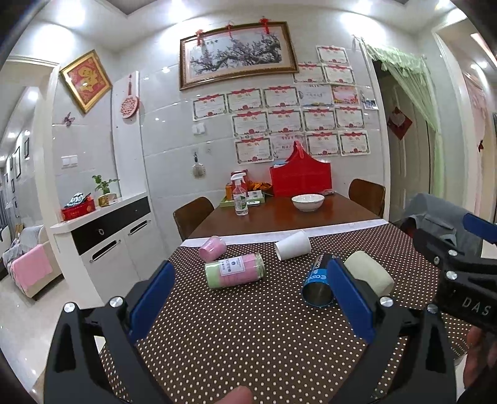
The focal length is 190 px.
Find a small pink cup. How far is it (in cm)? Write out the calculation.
Location: (212, 248)
Endpoints: (202, 260), (222, 239)
Size in the image = sqrt((222 - 202)^2 + (260 - 239)^2) = 29 px
Actual size: about 8.9 cm
Distance from the camera = focal length * actual size / size in the image = 190 * 8.9 / 29 = 58.3 cm
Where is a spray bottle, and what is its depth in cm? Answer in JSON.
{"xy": [240, 199], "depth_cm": 98.2}
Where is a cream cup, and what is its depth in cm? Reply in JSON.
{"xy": [371, 275], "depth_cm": 28.9}
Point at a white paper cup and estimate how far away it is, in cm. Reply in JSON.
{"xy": [292, 245], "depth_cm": 50.1}
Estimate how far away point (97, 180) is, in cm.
109.1
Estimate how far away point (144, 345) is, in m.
0.250
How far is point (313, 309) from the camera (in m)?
0.321
